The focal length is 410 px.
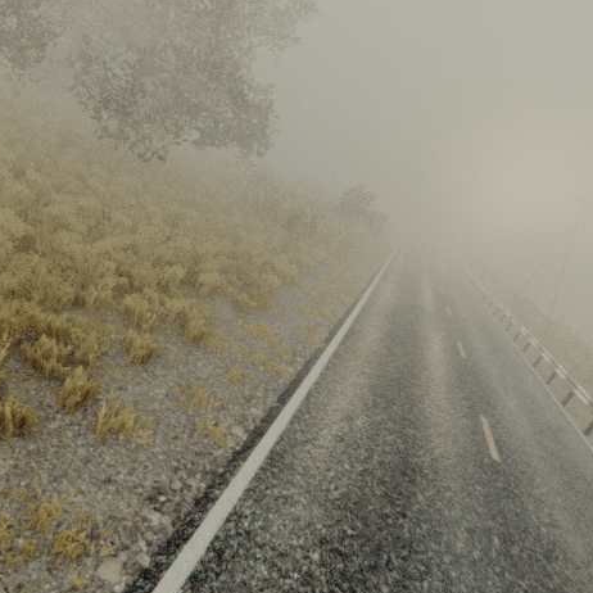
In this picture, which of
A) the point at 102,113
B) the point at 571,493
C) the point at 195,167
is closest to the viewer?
the point at 571,493

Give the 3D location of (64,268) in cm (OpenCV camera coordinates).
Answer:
(-403, -49, 702)

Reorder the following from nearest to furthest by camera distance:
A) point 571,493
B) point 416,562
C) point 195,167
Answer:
1. point 416,562
2. point 571,493
3. point 195,167

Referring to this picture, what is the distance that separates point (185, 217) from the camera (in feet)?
41.1

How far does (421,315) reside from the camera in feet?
52.9

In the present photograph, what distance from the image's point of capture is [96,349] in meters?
5.35

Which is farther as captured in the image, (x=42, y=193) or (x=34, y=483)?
(x=42, y=193)

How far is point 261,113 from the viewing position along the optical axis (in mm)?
19237

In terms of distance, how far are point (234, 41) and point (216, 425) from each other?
1627 cm

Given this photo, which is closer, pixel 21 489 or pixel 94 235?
pixel 21 489

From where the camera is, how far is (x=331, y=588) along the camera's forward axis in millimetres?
3892

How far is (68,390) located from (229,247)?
8.08 metres

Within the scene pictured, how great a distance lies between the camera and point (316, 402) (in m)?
6.82

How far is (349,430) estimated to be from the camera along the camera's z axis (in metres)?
6.45

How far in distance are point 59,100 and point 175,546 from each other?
87.5ft

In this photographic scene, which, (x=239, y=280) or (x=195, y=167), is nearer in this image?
(x=239, y=280)

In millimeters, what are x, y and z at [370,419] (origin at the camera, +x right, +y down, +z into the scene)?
(1238, 2060, 7047)

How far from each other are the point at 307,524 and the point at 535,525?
4.12m

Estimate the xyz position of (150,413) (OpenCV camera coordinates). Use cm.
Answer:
(-181, 145, 510)

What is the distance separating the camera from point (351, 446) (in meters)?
6.09

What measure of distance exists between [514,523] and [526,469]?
223cm

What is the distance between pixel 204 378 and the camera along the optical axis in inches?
247
